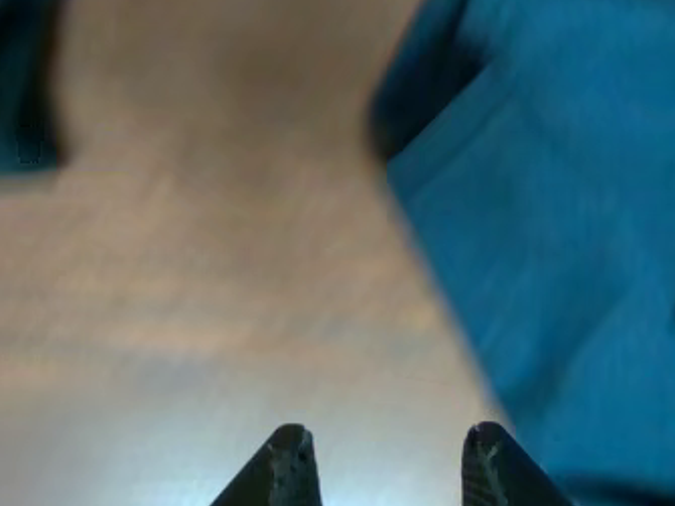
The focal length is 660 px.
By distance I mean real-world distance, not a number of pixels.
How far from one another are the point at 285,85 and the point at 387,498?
153mm

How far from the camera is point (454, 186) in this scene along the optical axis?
242 millimetres

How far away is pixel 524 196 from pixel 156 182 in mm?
135

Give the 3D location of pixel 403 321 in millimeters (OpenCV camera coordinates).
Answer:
(25, 25, 240)

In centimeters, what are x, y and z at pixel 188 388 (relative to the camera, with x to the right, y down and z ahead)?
(-5.1, 4.6, 23.2)

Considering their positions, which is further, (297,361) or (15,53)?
(297,361)

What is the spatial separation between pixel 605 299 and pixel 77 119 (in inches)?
7.99

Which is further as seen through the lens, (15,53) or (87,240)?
(87,240)

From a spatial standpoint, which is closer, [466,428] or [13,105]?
[13,105]

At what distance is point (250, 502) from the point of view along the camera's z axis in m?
0.07

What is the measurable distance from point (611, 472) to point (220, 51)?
21.2 cm

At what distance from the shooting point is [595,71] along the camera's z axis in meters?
0.25

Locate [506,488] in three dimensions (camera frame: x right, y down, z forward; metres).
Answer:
(0.018, 0.025, 0.070)

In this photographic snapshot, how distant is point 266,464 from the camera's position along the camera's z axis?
8.0 cm

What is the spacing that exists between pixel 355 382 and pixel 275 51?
124 mm

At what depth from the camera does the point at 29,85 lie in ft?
0.70

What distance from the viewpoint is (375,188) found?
0.791ft

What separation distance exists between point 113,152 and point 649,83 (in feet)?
0.68

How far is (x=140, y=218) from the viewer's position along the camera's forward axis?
0.767 feet

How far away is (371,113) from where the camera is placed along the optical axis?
24.3 centimetres

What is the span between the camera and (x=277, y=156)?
0.784 ft
